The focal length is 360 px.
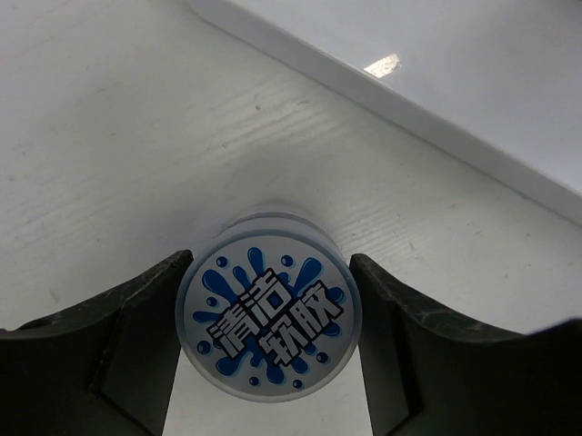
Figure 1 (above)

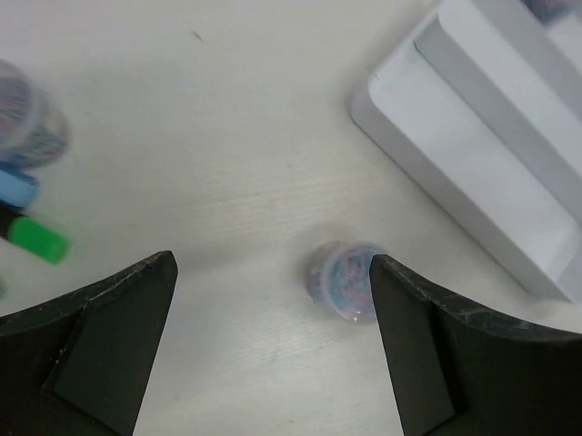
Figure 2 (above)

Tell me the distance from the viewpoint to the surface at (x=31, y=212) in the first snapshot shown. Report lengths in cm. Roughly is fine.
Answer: 18 centimeters
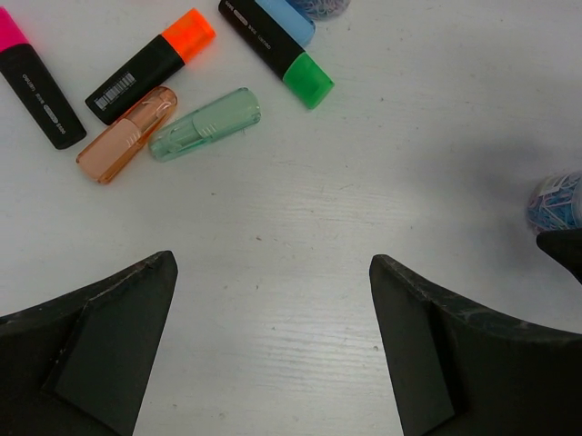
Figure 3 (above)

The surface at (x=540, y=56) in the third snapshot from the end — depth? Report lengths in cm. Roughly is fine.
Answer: 18 centimeters
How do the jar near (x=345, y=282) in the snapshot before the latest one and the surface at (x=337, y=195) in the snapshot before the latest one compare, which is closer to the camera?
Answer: The jar near (x=345, y=282) in the snapshot before the latest one
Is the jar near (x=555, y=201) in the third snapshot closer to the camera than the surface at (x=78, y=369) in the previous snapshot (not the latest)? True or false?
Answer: False
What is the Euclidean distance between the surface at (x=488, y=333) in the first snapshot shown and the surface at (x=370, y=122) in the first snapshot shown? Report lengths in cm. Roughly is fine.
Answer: 13 centimeters
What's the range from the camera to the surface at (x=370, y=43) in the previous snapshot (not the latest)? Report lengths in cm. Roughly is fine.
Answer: 31 centimeters
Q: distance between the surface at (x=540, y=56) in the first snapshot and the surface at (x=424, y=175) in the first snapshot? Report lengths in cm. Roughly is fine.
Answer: 8 centimeters
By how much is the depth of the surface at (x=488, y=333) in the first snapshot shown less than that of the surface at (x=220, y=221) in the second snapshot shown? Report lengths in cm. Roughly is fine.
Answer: 21 centimeters
